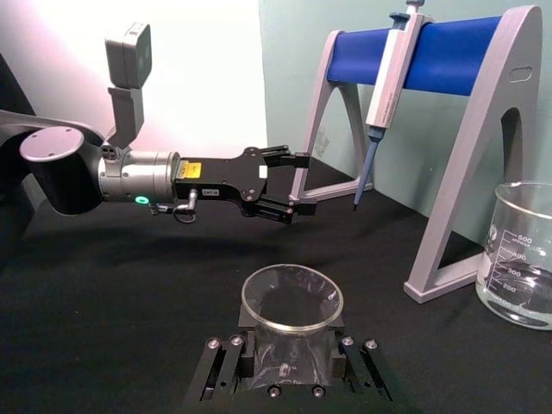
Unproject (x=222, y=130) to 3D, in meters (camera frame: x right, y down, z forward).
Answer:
(-0.163, -0.245, 1.085)

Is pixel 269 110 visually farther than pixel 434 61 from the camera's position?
Yes

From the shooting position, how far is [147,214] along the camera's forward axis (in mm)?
587

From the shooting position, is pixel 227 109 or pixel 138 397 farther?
pixel 227 109

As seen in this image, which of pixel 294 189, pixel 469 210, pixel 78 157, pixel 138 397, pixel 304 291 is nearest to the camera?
pixel 304 291

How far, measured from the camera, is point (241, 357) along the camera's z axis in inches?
5.23

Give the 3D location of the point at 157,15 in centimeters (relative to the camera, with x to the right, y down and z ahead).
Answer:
(-31.0, -51.0, 89.7)

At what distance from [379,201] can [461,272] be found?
0.232m

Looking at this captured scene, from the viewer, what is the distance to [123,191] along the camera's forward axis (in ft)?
1.149

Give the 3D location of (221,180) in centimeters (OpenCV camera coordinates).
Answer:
(-5.5, -2.8, 35.5)

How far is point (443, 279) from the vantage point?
37.0 centimetres

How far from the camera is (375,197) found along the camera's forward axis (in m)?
0.614

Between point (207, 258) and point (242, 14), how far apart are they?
80.1cm

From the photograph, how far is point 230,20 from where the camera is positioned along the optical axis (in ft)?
3.141

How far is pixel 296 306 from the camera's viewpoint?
0.167m

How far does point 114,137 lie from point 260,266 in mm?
224

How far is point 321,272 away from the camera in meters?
0.415

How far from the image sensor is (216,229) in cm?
52.4

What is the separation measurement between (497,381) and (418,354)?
0.195ft

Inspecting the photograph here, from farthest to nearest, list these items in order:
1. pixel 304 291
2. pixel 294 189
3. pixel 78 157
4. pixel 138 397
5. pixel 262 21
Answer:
1. pixel 262 21
2. pixel 294 189
3. pixel 78 157
4. pixel 138 397
5. pixel 304 291

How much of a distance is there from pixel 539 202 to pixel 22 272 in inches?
24.28

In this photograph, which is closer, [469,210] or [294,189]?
[469,210]

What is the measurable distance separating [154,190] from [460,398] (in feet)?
1.072
